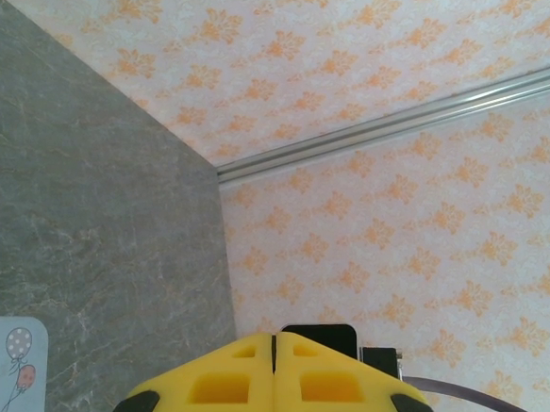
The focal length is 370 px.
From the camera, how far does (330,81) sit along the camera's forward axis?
1.943ft

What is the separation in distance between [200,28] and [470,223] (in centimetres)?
53.3

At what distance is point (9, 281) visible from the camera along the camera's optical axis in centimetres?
28.5

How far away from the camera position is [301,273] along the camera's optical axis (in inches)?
28.19

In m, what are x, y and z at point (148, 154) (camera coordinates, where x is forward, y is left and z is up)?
(0.528, 0.181, 0.074)

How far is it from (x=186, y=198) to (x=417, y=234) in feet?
1.350

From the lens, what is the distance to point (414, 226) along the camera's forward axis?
0.675 m

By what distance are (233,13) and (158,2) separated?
85 millimetres

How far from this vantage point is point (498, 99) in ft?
2.195

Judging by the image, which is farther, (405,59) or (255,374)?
(405,59)

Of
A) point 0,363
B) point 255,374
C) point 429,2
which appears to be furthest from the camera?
point 429,2

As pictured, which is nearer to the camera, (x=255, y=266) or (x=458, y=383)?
(x=458, y=383)

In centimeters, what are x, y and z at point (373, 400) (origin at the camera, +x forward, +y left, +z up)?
(6.1, -1.6, -3.3)

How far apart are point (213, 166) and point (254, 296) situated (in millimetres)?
273

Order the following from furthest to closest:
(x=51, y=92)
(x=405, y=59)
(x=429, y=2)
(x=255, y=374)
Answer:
(x=405, y=59) > (x=429, y=2) > (x=51, y=92) > (x=255, y=374)

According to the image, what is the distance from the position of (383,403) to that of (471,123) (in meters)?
0.742

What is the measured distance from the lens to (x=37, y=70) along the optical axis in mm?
368

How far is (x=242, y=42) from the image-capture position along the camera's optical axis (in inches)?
19.13

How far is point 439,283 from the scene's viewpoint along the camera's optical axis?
63.8 cm

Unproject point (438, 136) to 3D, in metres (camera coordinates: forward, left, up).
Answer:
(0.703, -0.307, 0.131)

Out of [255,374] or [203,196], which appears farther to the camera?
[203,196]

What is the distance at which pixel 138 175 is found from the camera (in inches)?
19.30

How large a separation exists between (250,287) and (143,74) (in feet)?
1.425
